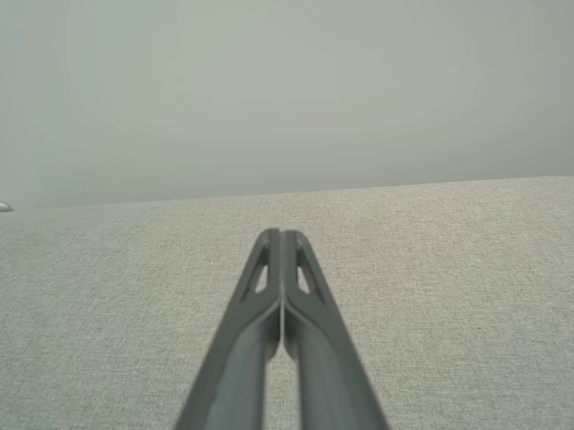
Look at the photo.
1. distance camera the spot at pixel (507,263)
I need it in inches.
Close to 12.5 in.
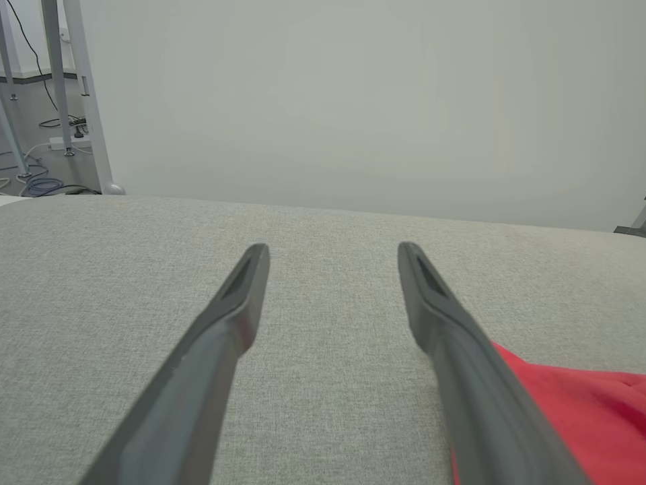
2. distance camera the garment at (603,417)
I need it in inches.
Close to 9.1 in.
